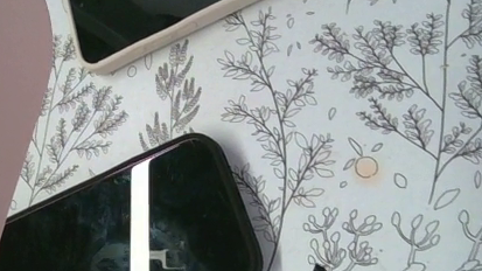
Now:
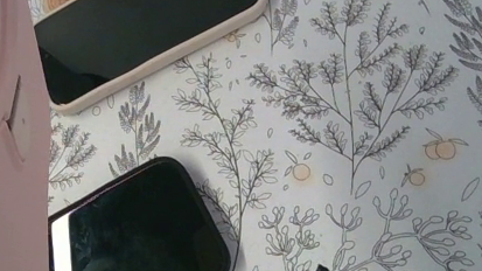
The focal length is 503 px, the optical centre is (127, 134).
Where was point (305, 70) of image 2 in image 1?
[388, 35]
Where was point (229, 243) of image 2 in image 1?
[264, 244]
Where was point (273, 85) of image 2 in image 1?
[344, 53]
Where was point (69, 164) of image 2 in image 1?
[98, 130]
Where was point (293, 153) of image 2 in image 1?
[359, 142]
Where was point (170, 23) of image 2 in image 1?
out of view
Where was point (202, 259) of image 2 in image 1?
[229, 259]
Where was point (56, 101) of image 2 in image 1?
[88, 58]
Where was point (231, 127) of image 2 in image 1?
[284, 103]
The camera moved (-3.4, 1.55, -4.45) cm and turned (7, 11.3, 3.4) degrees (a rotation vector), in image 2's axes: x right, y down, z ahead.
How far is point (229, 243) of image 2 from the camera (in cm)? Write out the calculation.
In image 1: (264, 244)
Lens distortion: small
With the camera's turn undone = (264, 244) rotated by (-7, -11.3, -3.4) degrees = (172, 300)
Shift in x = 172 - 229 = -57 px
Pixels from centre = 172 - 127 = 45 px
Depth = (focal length · move right - pixels from centre · move ahead) / shift = (503 · (-3.4) - 45 · (-4.45)) / (-57) = (-1710.2 - (-200.25)) / (-57) = -1509.95 / (-57) = 26.5 cm
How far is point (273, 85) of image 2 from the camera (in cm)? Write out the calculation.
In image 1: (344, 53)
Lens distortion: small
With the camera's turn undone = (344, 53) rotated by (-7, -11.3, -3.4) degrees = (229, 109)
Shift in x = 229 - 273 = -44 px
Pixels from centre = 229 - 127 = 102 px
Depth = (focal length · move right - pixels from centre · move ahead) / shift = (503 · (-3.4) - 102 · (-4.45)) / (-44) = (-1710.2 - (-453.9)) / (-44) = -1256.3 / (-44) = 28.6 cm
